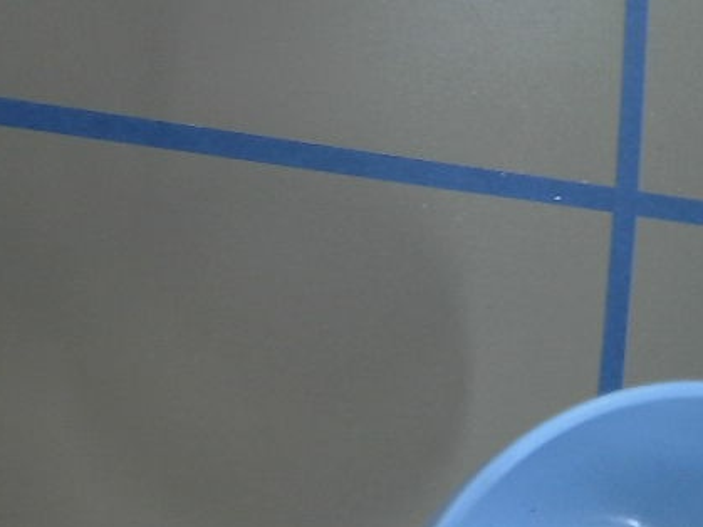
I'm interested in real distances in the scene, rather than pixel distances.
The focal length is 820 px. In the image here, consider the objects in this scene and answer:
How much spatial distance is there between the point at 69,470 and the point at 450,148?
0.585 feet

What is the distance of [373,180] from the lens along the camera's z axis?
0.998 ft

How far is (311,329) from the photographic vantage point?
296mm

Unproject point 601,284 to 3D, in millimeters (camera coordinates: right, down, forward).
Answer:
(95, 8, 311)

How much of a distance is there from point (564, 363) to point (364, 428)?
0.08m

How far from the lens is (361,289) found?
300mm

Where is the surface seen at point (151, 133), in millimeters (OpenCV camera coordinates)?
(-71, -46, 296)

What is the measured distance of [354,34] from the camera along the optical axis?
0.31 metres

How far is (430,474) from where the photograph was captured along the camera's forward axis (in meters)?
0.30

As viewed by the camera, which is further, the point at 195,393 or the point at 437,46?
the point at 437,46

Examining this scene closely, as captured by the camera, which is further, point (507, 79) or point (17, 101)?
point (507, 79)

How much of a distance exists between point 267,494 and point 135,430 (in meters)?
0.05

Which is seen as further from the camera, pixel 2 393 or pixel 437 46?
pixel 437 46

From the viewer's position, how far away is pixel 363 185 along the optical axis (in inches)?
11.95

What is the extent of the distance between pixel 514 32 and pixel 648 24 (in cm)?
5.5

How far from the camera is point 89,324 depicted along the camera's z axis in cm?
28.7

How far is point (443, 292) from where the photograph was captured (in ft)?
0.99

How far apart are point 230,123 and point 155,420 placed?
109mm

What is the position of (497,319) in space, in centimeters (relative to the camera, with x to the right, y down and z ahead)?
(5.4, 2.1, 30.5)

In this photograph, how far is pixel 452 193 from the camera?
307 mm

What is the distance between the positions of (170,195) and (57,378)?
75mm
